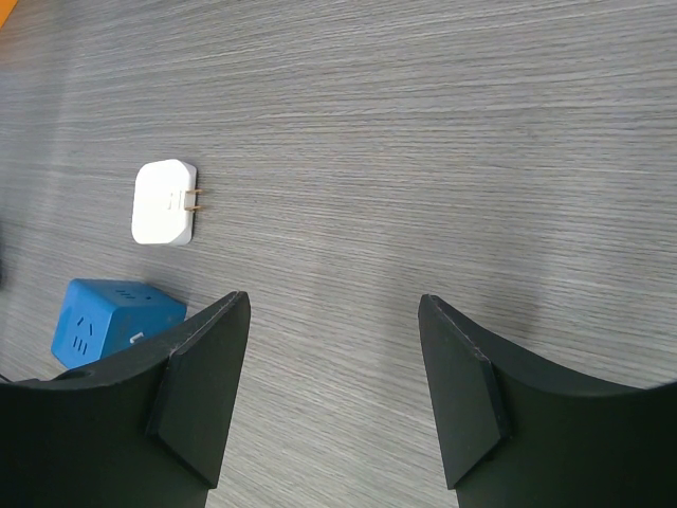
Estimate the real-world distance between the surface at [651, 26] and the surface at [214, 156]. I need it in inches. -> 10.7 in.
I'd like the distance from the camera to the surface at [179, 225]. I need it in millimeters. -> 307 mm.
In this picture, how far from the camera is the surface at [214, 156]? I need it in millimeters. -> 315 mm.
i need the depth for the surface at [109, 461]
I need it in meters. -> 0.063 m.
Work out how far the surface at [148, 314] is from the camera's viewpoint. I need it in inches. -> 11.2 in.
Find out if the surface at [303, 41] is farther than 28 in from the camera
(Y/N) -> N.
